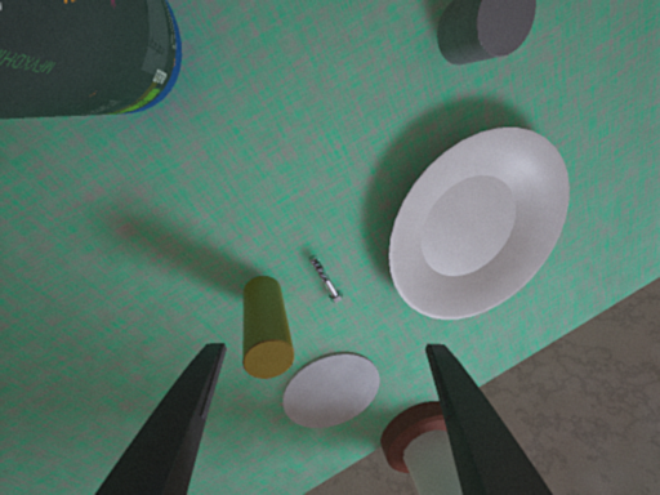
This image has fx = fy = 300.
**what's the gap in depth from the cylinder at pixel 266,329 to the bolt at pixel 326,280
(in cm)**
roughly 5.7 cm

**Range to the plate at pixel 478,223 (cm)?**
roughly 23.1 cm

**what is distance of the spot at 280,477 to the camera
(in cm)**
roughly 30.6 cm

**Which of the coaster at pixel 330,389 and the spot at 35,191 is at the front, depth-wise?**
the spot at 35,191

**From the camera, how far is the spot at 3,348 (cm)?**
roughly 18.2 cm

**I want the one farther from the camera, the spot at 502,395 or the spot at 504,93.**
the spot at 502,395

